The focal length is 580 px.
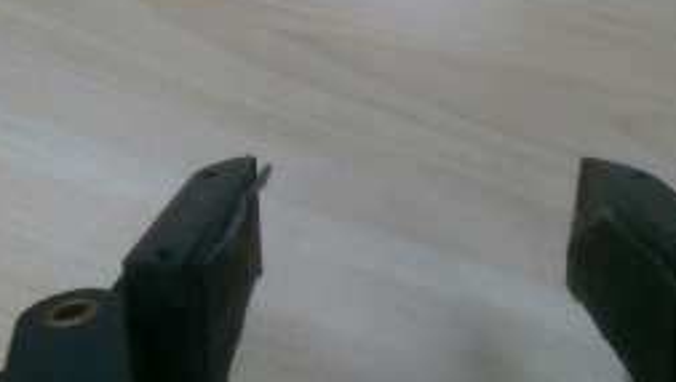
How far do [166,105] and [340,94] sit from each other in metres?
0.048

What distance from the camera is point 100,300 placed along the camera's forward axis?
0.067 m

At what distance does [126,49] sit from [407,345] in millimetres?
114

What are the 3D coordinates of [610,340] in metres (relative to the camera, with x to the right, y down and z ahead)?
(0.042, 0.023, 0.088)

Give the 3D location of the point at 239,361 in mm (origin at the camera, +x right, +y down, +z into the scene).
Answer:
(-22, 38, 132)

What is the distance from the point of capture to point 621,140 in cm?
15.7

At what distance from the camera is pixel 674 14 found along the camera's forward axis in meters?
0.177

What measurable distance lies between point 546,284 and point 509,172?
0.101 feet

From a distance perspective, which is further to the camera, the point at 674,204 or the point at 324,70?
the point at 324,70

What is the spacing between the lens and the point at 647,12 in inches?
6.99

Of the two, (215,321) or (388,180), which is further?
(388,180)

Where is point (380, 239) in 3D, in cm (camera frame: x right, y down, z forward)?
(1.1, 1.2, 14.5)

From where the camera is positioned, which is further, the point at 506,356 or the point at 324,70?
the point at 324,70

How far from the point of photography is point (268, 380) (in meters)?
0.131

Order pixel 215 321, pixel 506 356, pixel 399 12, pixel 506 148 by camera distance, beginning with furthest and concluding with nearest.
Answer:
pixel 399 12 > pixel 506 148 > pixel 506 356 > pixel 215 321

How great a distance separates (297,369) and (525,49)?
0.112 metres

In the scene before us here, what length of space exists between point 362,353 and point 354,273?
1.9cm

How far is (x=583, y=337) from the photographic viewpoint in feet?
0.441

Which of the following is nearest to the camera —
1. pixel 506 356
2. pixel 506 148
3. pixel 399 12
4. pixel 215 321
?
pixel 215 321

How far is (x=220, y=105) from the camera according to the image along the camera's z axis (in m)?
0.161

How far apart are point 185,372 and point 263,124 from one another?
98 mm

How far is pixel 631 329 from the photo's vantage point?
81 mm

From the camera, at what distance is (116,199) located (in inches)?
5.87
